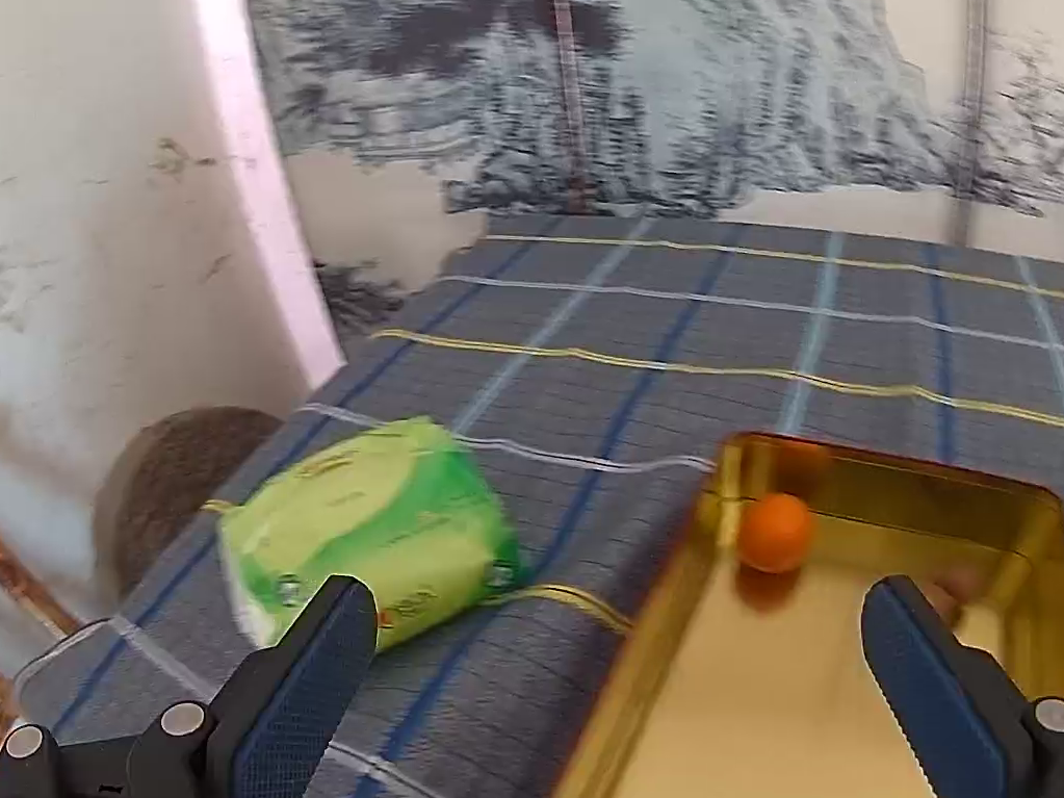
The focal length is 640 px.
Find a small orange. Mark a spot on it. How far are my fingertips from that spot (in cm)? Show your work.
Where the fingertips would meet: at (618, 572), depth: about 13.1 cm
Small orange: at (777, 525), depth: about 28.5 cm
Ahead = object depth - fingertip depth = 28.5 - 13.1 = 15.4 cm
Right of the fingertips: about 7.3 cm
Down from the fingertips: about 2.1 cm
Total distance = sqrt(ahead^2 + right^2 + down^2) = sqrt(15.4^2 + 7.3^2 + 2.1^2) = 17.2 cm
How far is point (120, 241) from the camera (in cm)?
68.3
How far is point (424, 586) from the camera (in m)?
0.266
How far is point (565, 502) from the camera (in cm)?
35.5
